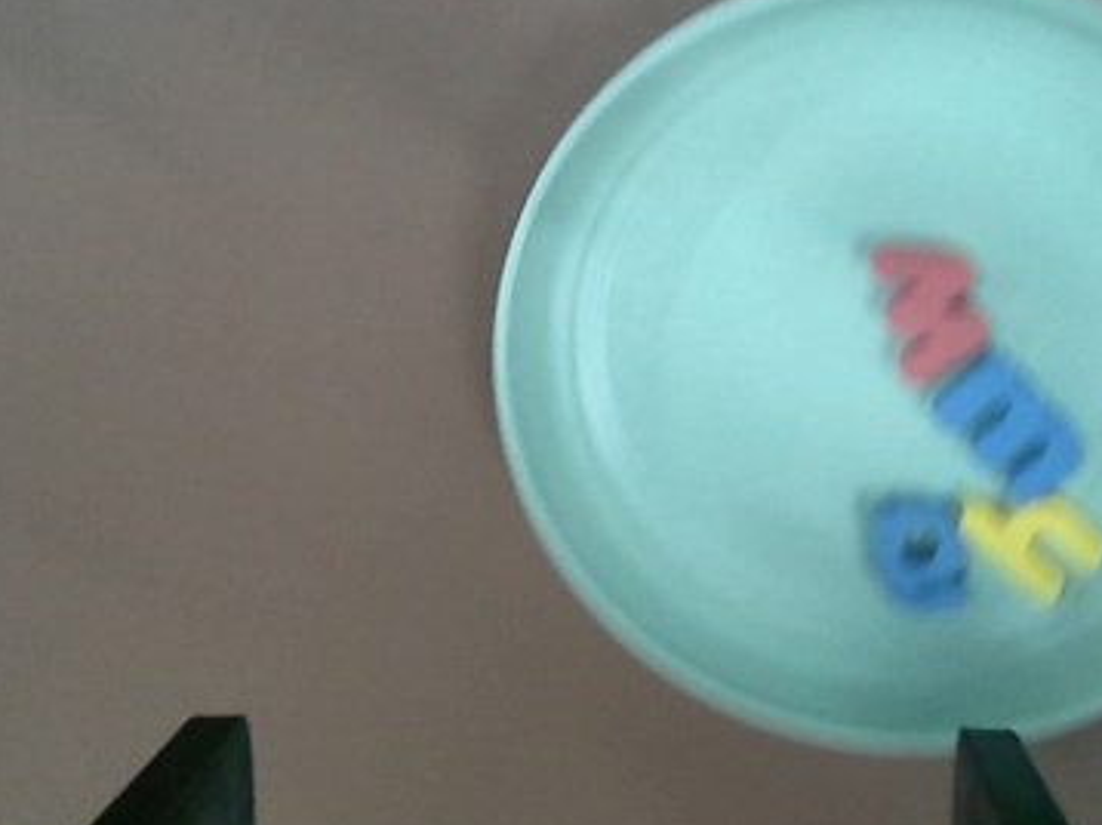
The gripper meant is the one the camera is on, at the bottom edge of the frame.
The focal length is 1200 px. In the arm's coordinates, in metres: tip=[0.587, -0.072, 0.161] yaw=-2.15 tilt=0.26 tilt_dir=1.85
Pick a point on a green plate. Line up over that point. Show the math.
Green plate: at (709, 407)
Spot straight below the gripper: (746, 398)
Offset right in the image ~ -0.009 m
Offset up in the image ~ -0.004 m
Image right, in the arm's axes = (cos(yaw), sin(yaw)) = (cos(-2.15), sin(-2.15)) = (-0.547, -0.837)
Image up, in the arm's axes = (-sin(yaw), cos(yaw)) = (0.837, -0.547)
Move = offset right * image right + offset up * image up = -0.009 * (-0.547, -0.837) + (-0.004) * (0.837, -0.547) = (0.002, 0.010) m
New position = tip + move = (0.587, -0.072) + (0.002, 0.010) = (0.589, -0.062) m
Distance to move = sqrt(0.002**2 + 0.010**2) = 0.010 m
Lined up already (within 0.02 m)? 0.010 < 0.02, so yes
